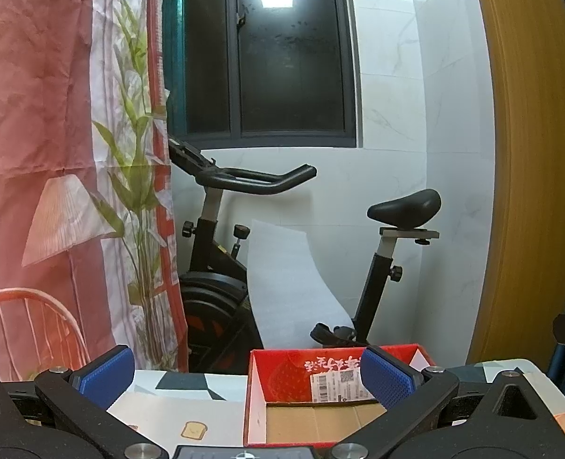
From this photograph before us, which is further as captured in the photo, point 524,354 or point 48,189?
point 524,354

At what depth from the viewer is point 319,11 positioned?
4.502 feet

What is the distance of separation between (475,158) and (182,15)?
1.416 metres

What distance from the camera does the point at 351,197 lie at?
1359 millimetres

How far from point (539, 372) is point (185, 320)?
1026mm

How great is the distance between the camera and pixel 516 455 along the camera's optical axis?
0.048m

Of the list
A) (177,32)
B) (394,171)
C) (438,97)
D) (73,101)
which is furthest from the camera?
(177,32)

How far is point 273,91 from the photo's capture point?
1.439 metres

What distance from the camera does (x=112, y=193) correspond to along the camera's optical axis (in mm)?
652

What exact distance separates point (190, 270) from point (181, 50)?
1.055m

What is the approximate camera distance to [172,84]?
1.489 metres

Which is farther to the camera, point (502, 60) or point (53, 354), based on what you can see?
point (502, 60)

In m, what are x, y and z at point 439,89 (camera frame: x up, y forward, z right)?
(0.518, 1.124, 0.580)

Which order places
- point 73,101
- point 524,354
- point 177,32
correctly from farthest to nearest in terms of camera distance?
1. point 177,32
2. point 524,354
3. point 73,101

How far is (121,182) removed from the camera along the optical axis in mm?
693

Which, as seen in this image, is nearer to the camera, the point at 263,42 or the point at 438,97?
the point at 438,97

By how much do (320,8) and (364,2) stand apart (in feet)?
0.783

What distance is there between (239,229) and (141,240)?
1.231 ft

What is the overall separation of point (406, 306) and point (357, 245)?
35.7 centimetres

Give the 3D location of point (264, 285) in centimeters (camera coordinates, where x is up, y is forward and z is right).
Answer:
(-17.9, 111.8, -5.7)

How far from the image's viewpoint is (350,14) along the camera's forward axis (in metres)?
1.239

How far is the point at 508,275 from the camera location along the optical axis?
2.535 feet

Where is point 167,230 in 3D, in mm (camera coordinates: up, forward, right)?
(-1, 952, -321)
